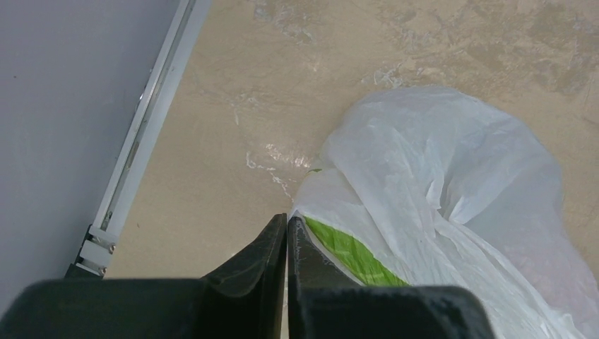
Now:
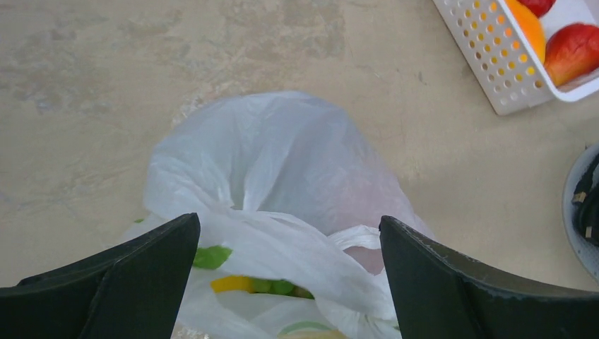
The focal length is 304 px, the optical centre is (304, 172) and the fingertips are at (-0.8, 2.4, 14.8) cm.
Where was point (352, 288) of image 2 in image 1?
out of view
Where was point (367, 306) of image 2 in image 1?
out of view
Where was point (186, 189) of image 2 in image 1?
[400, 176]
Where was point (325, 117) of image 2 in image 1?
[546, 165]
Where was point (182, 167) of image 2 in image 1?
[402, 145]
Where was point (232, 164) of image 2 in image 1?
[449, 165]
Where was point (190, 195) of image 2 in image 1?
[402, 184]
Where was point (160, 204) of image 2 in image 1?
[357, 171]
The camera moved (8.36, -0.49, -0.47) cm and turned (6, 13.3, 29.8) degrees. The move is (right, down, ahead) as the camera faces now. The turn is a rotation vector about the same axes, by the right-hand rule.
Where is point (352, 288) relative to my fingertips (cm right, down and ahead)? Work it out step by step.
Match in image 1: out of view, so can't triangulate
Depth by eye: about 16.1 cm
Right of the camera = (x - centre x) * depth / focal length = (352 - 304) * 16.1 / 304 = 2.5 cm
Down from the camera = (y - centre y) * depth / focal length = (288 - 172) * 16.1 / 304 = 6.1 cm
Offset = (right, down, depth) - fingertips = (2.5, 6.1, 16.1) - (-0.8, 2.4, 14.8) = (3.3, 3.7, 1.3) cm
Between the fingers? no
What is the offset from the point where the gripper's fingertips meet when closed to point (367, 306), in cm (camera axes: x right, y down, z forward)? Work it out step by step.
Match in image 1: out of view, so can't triangulate
Depth by eye: about 16.0 cm
Right of the camera = (x - centre x) * depth / focal length = (367 - 304) * 16.0 / 304 = 3.3 cm
Down from the camera = (y - centre y) * depth / focal length = (306 - 172) * 16.0 / 304 = 7.1 cm
Offset = (right, down, depth) - fingertips = (3.3, 7.1, 16.0) - (-0.8, 2.4, 14.8) = (4.1, 4.7, 1.2) cm
Between the fingers? no
